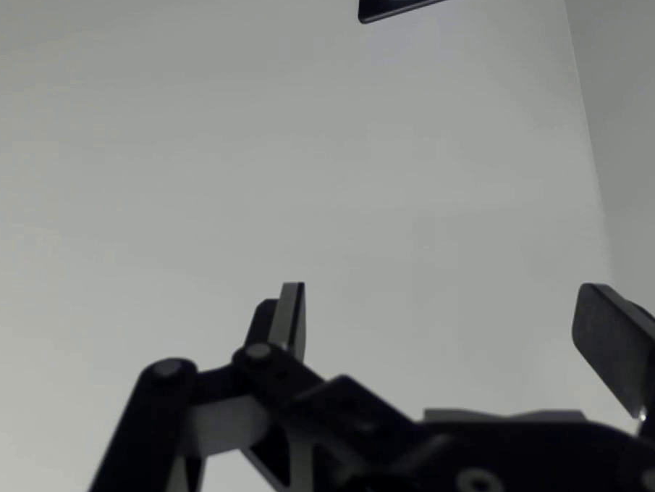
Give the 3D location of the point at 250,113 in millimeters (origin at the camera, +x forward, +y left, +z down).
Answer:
(565, 88, -151)

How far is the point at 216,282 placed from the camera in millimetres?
478

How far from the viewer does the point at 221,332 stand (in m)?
0.458

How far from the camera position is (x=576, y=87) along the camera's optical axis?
610 millimetres

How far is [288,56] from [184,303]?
0.330 meters

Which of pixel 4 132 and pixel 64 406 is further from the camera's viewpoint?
pixel 4 132

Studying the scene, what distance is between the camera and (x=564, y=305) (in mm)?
488

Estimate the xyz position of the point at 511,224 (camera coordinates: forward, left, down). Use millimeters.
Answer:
(522, -196, -23)

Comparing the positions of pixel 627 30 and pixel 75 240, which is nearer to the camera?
pixel 75 240

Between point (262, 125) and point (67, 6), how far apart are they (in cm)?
30.2

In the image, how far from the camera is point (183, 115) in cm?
55.9

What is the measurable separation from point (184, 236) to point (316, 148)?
6.74 inches

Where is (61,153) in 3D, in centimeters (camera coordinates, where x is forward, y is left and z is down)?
(52.9, 28.0, -9.8)

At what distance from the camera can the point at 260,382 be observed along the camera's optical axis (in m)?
0.108

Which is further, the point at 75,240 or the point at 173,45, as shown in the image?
the point at 173,45

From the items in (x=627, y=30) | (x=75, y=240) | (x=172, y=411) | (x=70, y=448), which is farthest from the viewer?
(x=627, y=30)

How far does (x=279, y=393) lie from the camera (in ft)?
0.341

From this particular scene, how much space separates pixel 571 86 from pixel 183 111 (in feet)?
1.566

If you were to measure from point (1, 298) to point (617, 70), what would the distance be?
69.1 cm

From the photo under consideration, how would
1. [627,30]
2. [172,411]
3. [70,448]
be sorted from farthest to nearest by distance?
[627,30]
[70,448]
[172,411]

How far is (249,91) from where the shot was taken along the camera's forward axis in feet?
1.899

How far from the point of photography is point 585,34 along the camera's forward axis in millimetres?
606

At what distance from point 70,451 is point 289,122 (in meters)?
0.380
